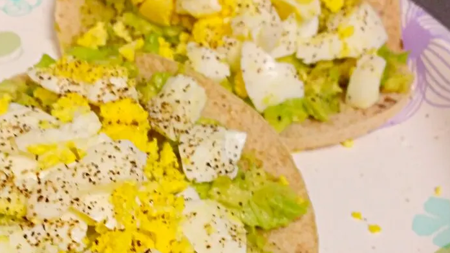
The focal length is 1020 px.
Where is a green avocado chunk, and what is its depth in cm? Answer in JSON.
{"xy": [258, 200], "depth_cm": 31.9}
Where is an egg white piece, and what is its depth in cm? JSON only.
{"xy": [17, 244], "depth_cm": 28.9}
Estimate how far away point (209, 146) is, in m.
0.32
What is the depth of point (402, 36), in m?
0.38
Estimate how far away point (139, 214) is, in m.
0.30
